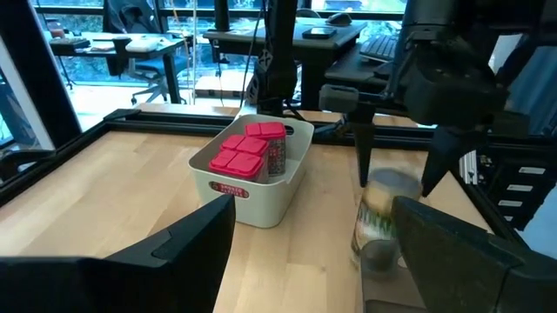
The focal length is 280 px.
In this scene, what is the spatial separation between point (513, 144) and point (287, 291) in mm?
562

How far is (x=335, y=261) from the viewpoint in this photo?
344 mm

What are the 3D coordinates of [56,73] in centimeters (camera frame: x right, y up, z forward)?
(-90.3, 34.6, 111.8)

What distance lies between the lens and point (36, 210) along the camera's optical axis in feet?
1.329

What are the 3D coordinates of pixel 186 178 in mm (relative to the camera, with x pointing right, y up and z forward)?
(-162, -33, 482)

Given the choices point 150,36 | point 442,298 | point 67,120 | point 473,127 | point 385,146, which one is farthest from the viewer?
point 150,36

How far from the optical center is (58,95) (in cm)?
115.0

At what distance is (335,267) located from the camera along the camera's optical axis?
1.104 feet

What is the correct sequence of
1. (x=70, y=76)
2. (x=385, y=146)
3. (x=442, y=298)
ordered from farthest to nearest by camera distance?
(x=70, y=76)
(x=385, y=146)
(x=442, y=298)

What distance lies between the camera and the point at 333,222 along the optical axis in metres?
0.401

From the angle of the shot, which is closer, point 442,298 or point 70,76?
point 442,298

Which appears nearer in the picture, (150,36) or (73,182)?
(73,182)

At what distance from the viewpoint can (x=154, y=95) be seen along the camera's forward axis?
3.049 metres

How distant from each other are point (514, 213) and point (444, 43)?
1.879ft

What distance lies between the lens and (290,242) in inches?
14.49

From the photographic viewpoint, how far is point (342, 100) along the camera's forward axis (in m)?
0.254

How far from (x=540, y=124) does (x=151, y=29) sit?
12.367ft

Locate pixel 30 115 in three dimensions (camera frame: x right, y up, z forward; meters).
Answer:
(-1.017, 0.180, 1.129)

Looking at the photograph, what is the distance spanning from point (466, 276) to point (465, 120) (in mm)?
169

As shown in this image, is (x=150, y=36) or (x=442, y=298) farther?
(x=150, y=36)

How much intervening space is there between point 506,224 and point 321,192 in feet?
0.862

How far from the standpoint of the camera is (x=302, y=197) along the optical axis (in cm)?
44.6

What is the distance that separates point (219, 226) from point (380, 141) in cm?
54.8
